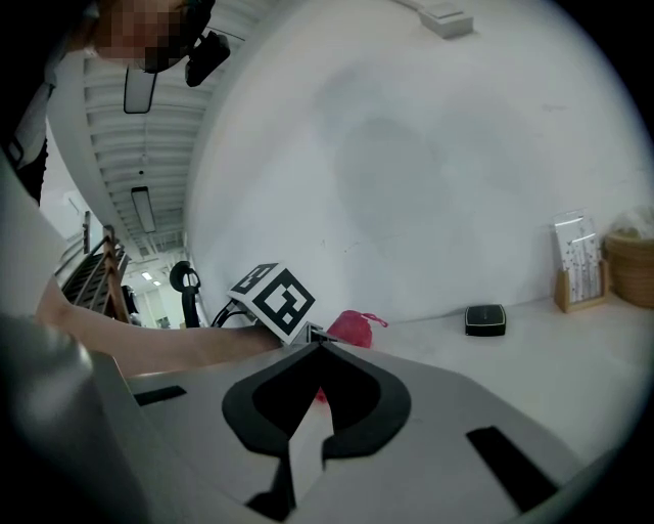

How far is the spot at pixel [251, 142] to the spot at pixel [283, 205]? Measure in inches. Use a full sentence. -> Between the spot at pixel [251, 142] and the spot at pixel [283, 205], the distance is 13.6 inches.
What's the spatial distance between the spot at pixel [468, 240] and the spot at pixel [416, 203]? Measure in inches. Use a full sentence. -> The distance separating the spot at pixel [468, 240] and the spot at pixel [416, 203] is roughly 4.3 inches.
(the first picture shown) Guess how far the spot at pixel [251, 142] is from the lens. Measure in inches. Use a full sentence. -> The camera's distance to the spot at pixel [251, 142] comes out to 18.8 inches.
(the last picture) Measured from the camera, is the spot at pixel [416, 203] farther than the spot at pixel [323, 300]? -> no
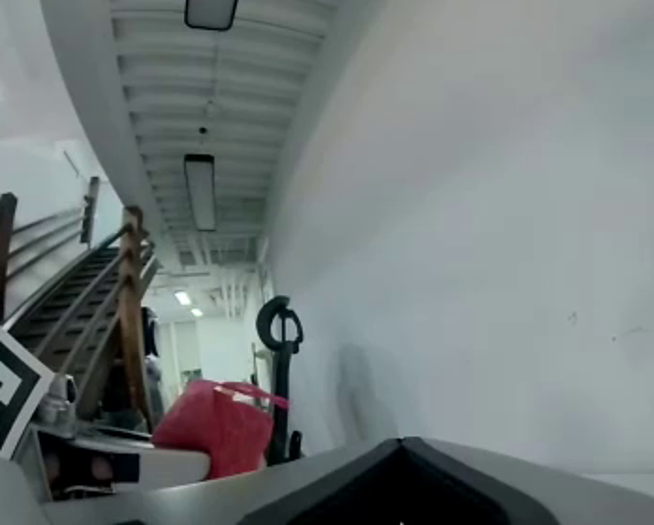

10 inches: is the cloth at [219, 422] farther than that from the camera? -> no
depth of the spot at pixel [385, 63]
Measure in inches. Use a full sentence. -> In this image, the depth of the spot at pixel [385, 63] is roughly 31.8 inches.
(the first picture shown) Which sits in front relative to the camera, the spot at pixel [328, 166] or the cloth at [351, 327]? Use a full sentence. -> Comparing the spot at pixel [328, 166] with the cloth at [351, 327], the nearer to the camera is the cloth at [351, 327].
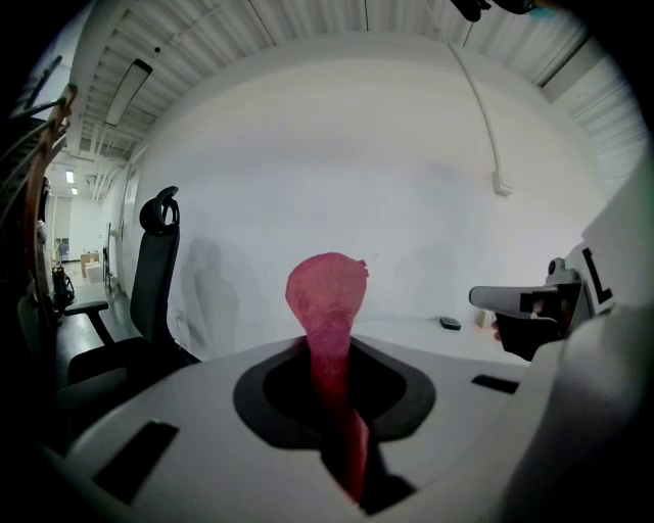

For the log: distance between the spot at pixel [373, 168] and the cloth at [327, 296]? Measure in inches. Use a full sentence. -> Measured point to point, the spot at pixel [373, 168] and the cloth at [327, 296] are 22.6 inches apart.
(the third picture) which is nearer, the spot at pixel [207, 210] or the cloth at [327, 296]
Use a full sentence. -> Comparing the spot at pixel [207, 210] with the cloth at [327, 296], the nearer to the camera is the cloth at [327, 296].
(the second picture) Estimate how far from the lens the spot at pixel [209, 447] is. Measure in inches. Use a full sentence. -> Seen from the camera, the spot at pixel [209, 447] lies at a depth of 7.6 inches.
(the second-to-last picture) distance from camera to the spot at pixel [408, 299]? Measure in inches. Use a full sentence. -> Seen from the camera, the spot at pixel [408, 299] lies at a depth of 27.1 inches.
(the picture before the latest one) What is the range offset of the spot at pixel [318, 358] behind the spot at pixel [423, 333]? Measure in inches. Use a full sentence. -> The spot at pixel [318, 358] sits deeper in the scene than the spot at pixel [423, 333], by 33.1 inches.
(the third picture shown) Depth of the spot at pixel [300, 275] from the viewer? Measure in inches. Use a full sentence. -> The spot at pixel [300, 275] lies at roughly 3.8 inches from the camera.
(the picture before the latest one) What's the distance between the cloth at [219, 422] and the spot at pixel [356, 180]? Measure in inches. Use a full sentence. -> The direct distance between the cloth at [219, 422] and the spot at pixel [356, 180] works out to 35.5 inches.
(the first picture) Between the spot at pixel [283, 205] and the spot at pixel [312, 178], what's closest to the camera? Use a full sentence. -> The spot at pixel [283, 205] and the spot at pixel [312, 178] differ in depth, and the closer of them is the spot at pixel [312, 178].
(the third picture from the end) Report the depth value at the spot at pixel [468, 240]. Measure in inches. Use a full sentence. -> The spot at pixel [468, 240] lies at roughly 8.0 inches from the camera.
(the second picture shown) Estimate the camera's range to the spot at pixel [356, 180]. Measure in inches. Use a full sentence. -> The spot at pixel [356, 180] appears at a camera distance of 38.9 inches.
